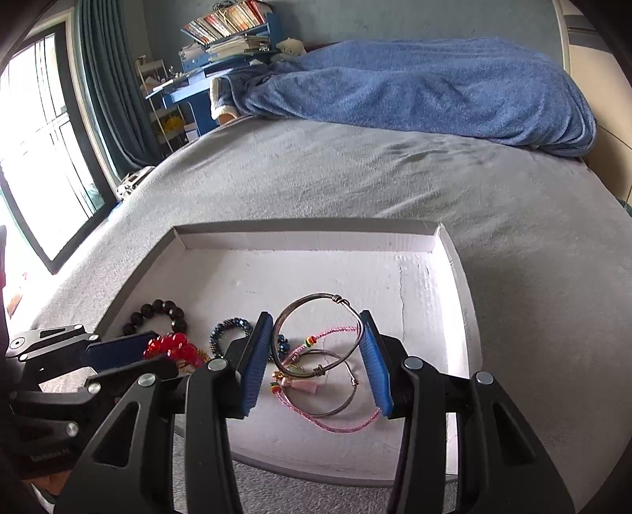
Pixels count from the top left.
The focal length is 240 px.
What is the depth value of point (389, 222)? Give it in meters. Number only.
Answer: 0.200
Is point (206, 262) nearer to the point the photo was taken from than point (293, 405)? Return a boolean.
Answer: False
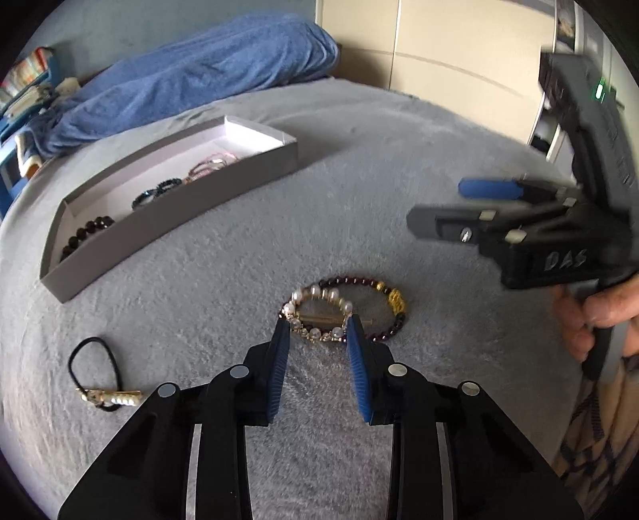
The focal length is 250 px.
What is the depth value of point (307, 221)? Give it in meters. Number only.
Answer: 0.199
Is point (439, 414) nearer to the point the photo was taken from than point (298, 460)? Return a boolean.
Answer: True
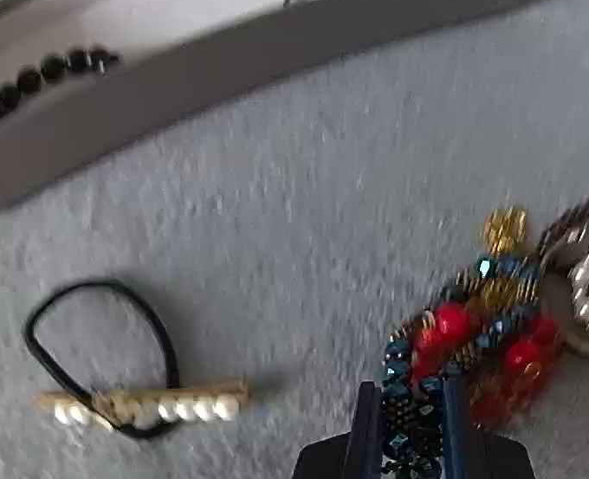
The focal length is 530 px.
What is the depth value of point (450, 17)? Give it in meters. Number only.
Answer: 0.247
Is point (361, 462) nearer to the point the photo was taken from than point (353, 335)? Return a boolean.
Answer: True
